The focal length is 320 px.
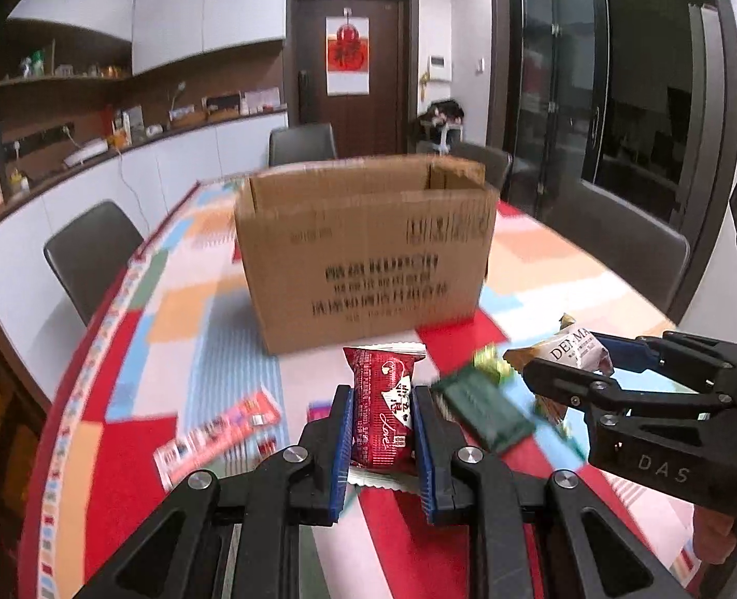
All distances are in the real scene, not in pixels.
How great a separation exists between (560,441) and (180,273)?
1.838 ft

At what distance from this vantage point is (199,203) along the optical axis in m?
0.815

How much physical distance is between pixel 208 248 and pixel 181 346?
0.273 meters

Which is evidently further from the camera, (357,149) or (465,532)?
(357,149)

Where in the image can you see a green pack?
(482,410)

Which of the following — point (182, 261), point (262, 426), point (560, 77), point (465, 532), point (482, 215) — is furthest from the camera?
point (560, 77)

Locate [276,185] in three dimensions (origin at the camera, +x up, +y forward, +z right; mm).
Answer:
(133, 343, -107)

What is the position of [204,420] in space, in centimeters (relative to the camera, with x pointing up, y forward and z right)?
(-10.6, 24.4, -14.8)

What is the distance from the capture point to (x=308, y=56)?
1854 mm

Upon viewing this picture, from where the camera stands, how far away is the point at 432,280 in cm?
29.9

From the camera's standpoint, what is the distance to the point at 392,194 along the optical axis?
38.7 centimetres

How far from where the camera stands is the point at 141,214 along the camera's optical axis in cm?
136.6

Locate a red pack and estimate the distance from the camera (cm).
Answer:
[384,403], 10.7 cm

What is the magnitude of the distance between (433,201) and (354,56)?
2.472 metres

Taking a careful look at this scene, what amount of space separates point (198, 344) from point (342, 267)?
0.199 metres

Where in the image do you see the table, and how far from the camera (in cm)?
(126,376), 27.8 cm

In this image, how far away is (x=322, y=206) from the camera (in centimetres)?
23.2

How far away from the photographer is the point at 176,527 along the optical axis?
4.9 cm

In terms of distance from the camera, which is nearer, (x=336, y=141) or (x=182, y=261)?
(x=182, y=261)

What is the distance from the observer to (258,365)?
301mm

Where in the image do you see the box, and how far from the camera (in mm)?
[367,252], 263 mm

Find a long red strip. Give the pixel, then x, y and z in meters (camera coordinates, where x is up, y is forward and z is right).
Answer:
[214,437], at (-0.110, 0.220, -0.127)
